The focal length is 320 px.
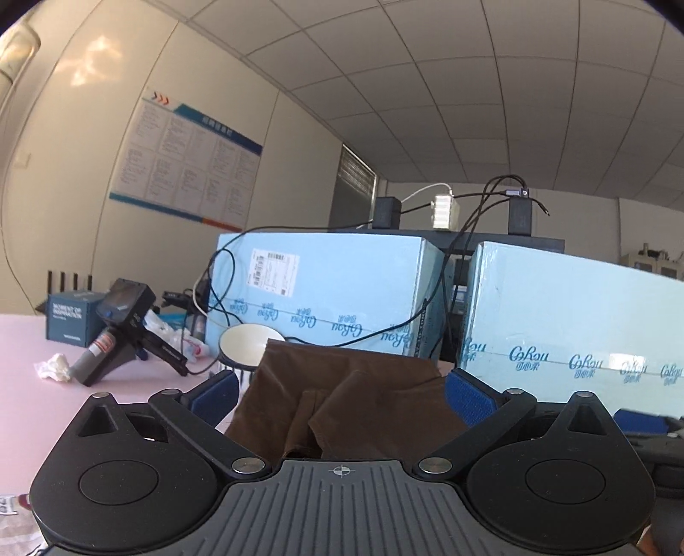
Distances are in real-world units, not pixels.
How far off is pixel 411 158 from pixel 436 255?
363.2cm

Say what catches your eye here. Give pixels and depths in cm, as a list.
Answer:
- dark box (70, 319): 46.5 cm
- folded brown garment (342, 397): 27.2 cm
- striped bowl (248, 346): 51.0 cm

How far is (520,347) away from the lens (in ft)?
1.18

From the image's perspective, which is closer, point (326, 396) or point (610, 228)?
point (326, 396)

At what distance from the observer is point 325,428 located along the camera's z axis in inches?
9.03

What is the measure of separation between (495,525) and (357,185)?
4.14 metres

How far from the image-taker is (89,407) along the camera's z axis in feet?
0.23

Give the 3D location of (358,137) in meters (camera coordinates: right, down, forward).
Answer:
(0.169, -1.792, 3.350)

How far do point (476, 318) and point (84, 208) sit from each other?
77.75 inches

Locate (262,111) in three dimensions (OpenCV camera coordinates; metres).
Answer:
(-0.702, -1.588, 2.384)

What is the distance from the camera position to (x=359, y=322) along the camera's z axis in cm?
47.3

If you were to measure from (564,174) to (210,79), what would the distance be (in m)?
3.76

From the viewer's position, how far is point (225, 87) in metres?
2.00

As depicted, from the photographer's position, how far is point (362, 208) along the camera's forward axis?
4117 millimetres

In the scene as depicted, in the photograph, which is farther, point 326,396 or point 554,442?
point 326,396

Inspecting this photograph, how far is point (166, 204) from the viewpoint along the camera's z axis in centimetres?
182.6

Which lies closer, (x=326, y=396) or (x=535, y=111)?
(x=326, y=396)

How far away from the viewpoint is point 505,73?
1.71m
